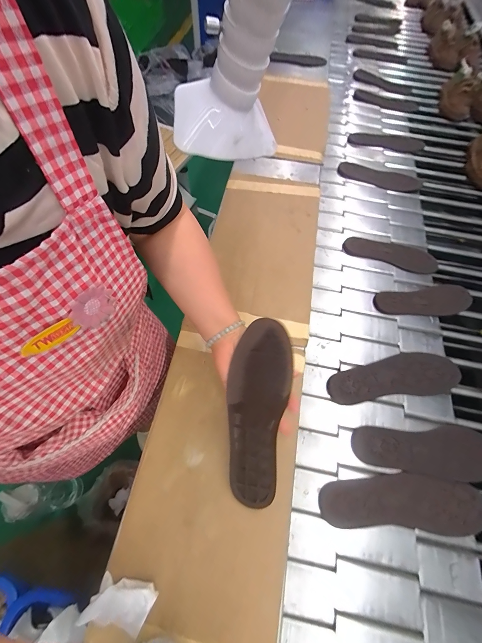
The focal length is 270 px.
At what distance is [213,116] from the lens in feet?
1.336

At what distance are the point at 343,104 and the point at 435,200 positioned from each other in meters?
0.584

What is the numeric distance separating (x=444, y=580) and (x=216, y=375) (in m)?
0.470

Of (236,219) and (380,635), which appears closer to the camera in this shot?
(380,635)

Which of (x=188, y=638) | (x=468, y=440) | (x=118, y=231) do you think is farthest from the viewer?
(x=468, y=440)

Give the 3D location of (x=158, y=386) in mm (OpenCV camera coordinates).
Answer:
(-168, 132, 538)

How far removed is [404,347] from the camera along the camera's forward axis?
570mm

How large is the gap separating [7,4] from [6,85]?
3.4 centimetres

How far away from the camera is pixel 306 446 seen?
18.96 inches

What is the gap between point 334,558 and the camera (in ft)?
1.339

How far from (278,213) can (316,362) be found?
38.4cm

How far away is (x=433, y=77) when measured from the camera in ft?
3.723

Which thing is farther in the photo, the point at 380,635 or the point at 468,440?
the point at 468,440

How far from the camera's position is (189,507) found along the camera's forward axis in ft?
1.286

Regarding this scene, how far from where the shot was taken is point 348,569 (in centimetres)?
40.6

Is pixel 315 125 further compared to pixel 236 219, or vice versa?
pixel 315 125

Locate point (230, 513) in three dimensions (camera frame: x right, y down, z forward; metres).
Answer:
(-0.016, 0.283, 0.391)

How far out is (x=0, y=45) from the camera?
0.442ft

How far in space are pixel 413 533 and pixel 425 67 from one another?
1.734 metres

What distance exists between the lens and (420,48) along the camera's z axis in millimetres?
1247

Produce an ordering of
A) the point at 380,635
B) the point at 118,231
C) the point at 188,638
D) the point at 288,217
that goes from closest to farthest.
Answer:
the point at 118,231, the point at 188,638, the point at 380,635, the point at 288,217

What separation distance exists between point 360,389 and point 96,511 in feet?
2.989

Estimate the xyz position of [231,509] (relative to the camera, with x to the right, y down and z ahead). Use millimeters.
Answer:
(-14, 279, 394)
